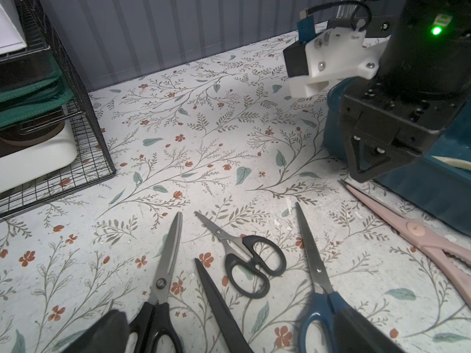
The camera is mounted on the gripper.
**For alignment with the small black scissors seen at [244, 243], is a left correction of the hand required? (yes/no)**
No

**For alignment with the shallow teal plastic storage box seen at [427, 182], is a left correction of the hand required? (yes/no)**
No

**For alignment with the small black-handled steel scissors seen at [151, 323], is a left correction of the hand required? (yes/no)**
Yes

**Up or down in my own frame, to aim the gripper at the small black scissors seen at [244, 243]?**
Move down.

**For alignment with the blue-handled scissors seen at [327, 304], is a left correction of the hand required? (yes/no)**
No

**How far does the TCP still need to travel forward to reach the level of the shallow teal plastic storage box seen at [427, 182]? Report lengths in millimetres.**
Still 145 mm.

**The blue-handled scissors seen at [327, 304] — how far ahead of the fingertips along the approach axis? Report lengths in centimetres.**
6.9 cm along the approach axis.

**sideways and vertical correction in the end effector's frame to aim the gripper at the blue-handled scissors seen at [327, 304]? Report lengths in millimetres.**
Shift 87 mm right and 79 mm down.

